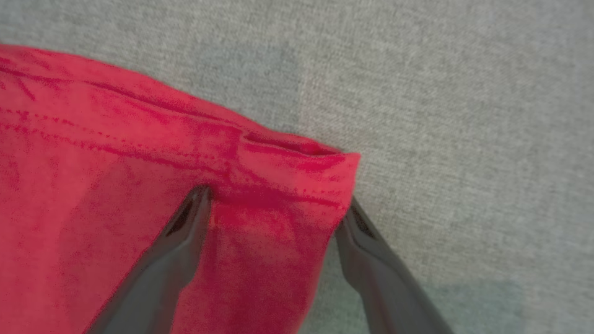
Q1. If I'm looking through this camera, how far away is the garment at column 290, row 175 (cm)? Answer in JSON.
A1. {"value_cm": 9}

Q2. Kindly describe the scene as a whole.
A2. A red cloth with a sewn hem covers the left part of the view, and its corner points towards the right. Beneath it is a plain grey surface with a woven texture. Two dark, blurred gripper fingers extend upwards from the bottom edge, near the corner of the cloth.

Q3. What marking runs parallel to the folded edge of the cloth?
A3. A line of stitching

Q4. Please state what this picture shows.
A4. The picture shows a piece of red fabric with a stitched edge on a grey woven surface, with two dark gripper fingers in front of it.

